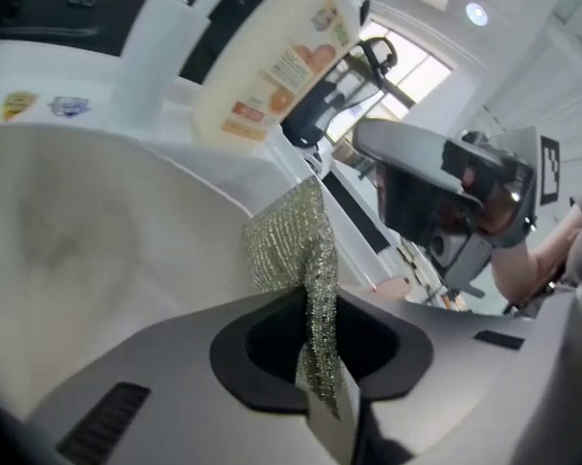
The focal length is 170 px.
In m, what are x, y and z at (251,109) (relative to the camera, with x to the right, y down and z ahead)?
(-0.048, -0.133, 0.158)

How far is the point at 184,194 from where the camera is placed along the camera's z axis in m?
0.137

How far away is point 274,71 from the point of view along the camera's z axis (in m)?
0.126

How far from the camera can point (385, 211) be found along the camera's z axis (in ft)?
0.448

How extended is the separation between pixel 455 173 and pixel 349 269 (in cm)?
17.6

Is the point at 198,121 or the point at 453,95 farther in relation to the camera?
the point at 453,95

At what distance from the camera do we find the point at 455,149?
6.5 cm

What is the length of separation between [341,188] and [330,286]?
593 millimetres

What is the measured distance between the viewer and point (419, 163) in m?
0.078

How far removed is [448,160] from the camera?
69 mm

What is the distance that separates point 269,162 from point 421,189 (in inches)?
8.30

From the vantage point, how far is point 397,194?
0.404 ft

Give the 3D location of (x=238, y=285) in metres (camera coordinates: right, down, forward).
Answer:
(-0.048, 0.048, 0.152)

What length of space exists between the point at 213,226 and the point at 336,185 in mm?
573

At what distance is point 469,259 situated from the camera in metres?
0.089

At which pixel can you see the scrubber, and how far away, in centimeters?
(293,243), 10.6 centimeters

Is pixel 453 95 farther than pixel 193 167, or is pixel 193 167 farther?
pixel 453 95

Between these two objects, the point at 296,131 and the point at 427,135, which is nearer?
the point at 427,135
